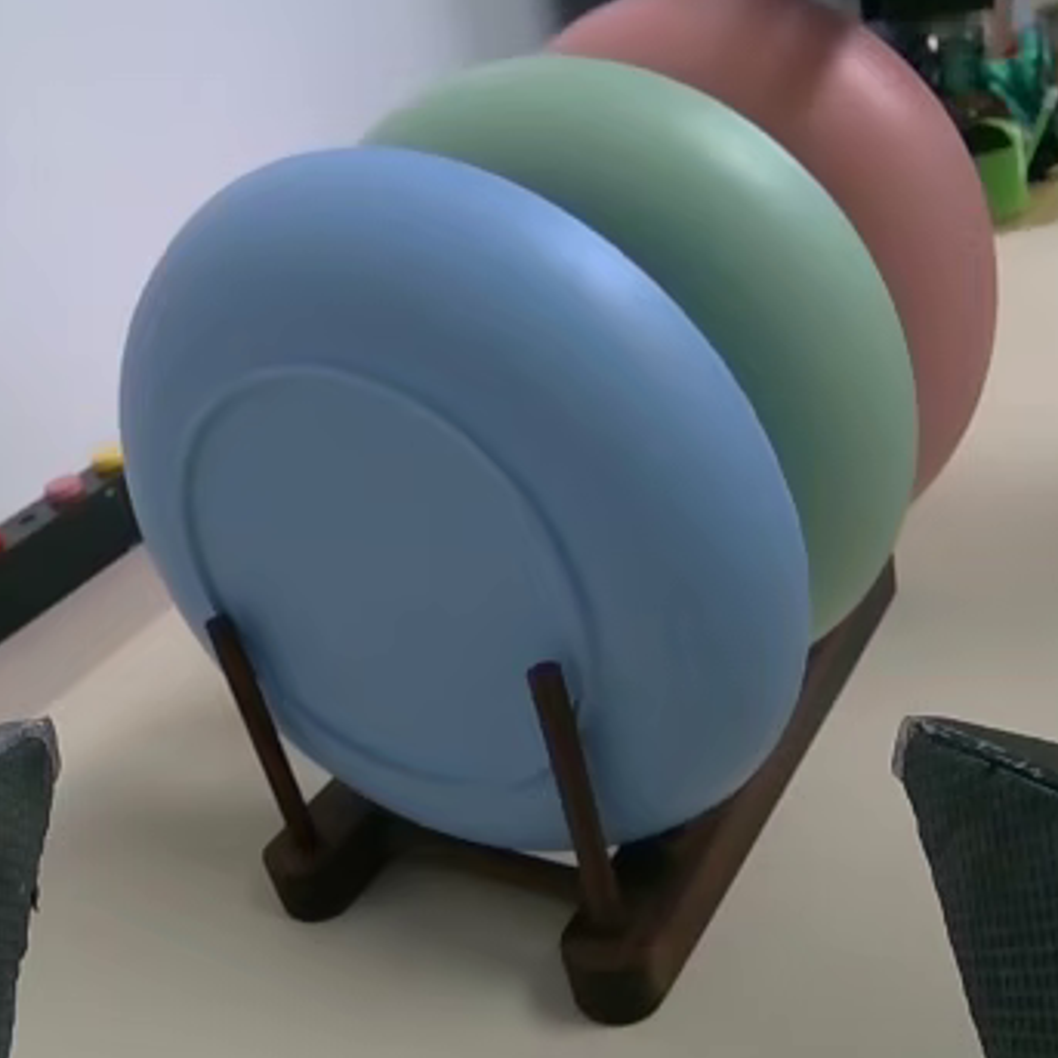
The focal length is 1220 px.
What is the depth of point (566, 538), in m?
0.243
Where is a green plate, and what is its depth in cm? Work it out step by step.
Position in the image: (621, 143)
Endpoints: (503, 62), (905, 506)
Apparent size = √((905 - 503)² + (506 - 62)²) = 599 px
Actual size ≈ 14.5 cm
Depth = focal length × actual size / apparent size = 1220 × 14.5 / 599 = 29.5 cm
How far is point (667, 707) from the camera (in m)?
0.259
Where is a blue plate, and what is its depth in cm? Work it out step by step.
Position in the image: (436, 442)
Endpoints: (208, 204), (720, 796)
Apparent size = √((720 - 208)² + (796 - 204)²) = 783 px
Actual size ≈ 17.3 cm
Depth = focal length × actual size / apparent size = 1220 × 17.3 / 783 = 27.0 cm
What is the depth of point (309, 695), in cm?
33.1
